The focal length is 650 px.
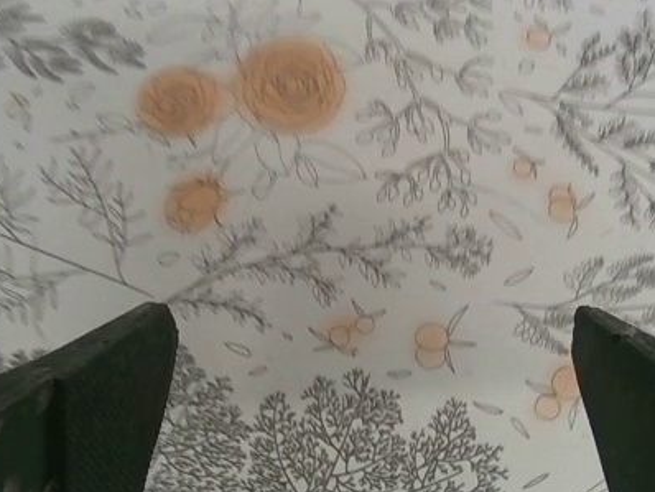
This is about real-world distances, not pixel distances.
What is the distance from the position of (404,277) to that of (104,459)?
129mm

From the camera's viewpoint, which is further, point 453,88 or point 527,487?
point 453,88

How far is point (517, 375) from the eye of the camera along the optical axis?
0.692ft

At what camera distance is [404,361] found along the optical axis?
212 mm

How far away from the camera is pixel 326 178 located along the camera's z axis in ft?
0.75

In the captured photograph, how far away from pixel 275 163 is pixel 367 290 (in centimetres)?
5.6

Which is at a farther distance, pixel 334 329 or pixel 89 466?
pixel 334 329

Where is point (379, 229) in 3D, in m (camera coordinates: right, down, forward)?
(0.018, -0.006, 0.224)

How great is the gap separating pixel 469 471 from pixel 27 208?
17.2 cm

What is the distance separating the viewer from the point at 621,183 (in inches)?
8.98

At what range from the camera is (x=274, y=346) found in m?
0.21

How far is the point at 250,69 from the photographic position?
239mm

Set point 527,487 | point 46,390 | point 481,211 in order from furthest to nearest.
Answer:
point 481,211
point 527,487
point 46,390

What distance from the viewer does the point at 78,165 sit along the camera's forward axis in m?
0.23

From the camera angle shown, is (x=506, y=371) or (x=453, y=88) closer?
(x=506, y=371)

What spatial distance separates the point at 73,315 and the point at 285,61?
11.6cm

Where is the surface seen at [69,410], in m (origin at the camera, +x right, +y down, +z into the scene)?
(-0.038, 0.024, 0.097)

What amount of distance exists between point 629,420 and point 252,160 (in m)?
0.16

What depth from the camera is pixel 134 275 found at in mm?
220

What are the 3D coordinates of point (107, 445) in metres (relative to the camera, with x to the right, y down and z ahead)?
(-0.037, 0.034, 0.111)

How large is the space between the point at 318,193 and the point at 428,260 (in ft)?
0.15

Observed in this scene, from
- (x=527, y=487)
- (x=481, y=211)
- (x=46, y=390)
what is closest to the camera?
(x=46, y=390)

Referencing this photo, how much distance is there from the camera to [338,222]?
225 millimetres
